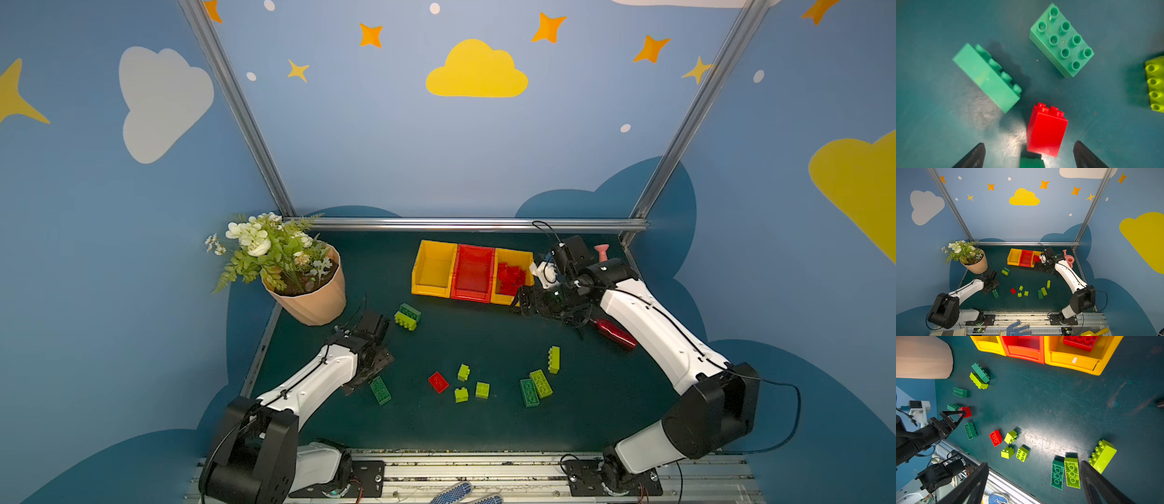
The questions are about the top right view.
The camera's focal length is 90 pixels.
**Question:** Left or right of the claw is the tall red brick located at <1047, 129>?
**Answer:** Right

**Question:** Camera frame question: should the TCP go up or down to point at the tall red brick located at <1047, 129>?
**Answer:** Up

